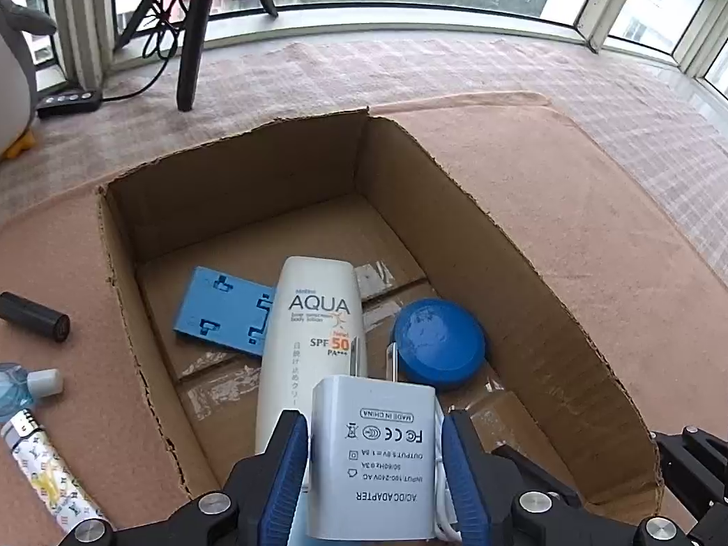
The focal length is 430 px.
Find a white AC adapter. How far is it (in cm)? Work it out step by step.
Pixel: (374, 461)
Edges: (310, 456), (437, 463)
Size in the image = sqrt((437 - 310)^2 + (463 - 456)^2) = 127 px
True size: about 3.3 cm
Distance from the camera = focal length * true size / size in the image = 430 * 3.3 / 127 = 11.2 cm
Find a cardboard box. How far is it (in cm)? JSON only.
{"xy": [565, 336], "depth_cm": 18.6}
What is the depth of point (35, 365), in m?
0.18
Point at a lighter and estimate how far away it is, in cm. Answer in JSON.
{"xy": [49, 475], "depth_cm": 14.3}
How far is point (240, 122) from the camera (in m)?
0.31
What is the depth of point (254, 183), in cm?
22.6
